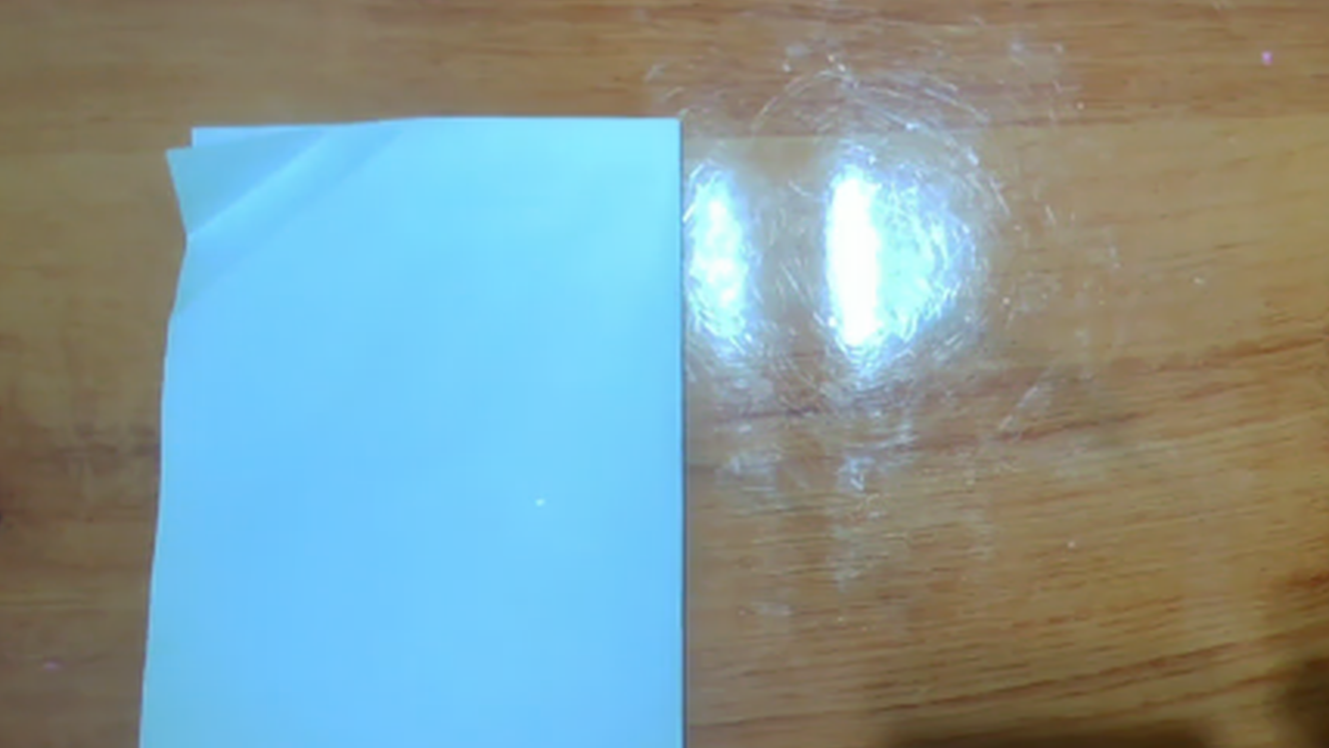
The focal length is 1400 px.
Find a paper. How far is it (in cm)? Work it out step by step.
Pixel: (420, 616)
Edge pixels: (163, 484), (681, 484)
Span in the image = 681 - 163 = 518 px
Physical span ≈ 15.6 cm
Depth = focal length * physical span / span in the image = 1400 * 15.6 / 518 = 42.2 cm
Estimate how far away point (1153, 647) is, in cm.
42.6
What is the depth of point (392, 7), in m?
0.42
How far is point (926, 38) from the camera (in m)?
0.42
